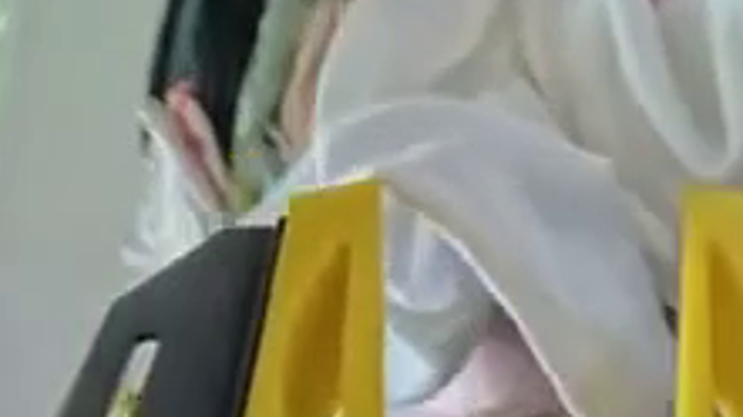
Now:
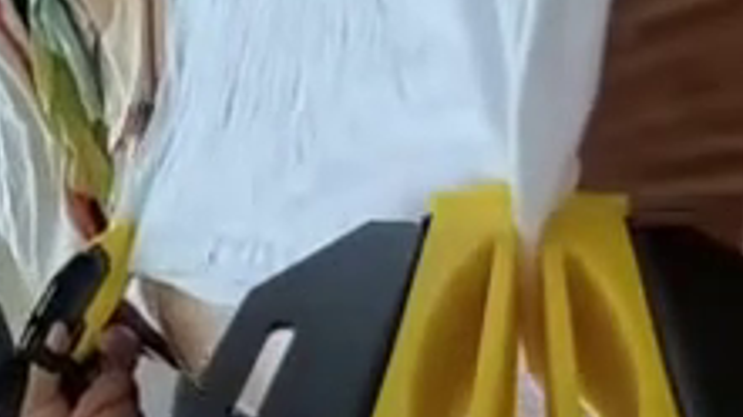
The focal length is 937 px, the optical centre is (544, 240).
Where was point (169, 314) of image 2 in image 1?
hidden
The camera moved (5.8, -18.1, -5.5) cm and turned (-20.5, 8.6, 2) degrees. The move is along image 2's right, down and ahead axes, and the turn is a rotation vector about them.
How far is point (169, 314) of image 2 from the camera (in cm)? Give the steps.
Same point in image 1: hidden, so can't triangulate
Depth ≈ 64.5 cm
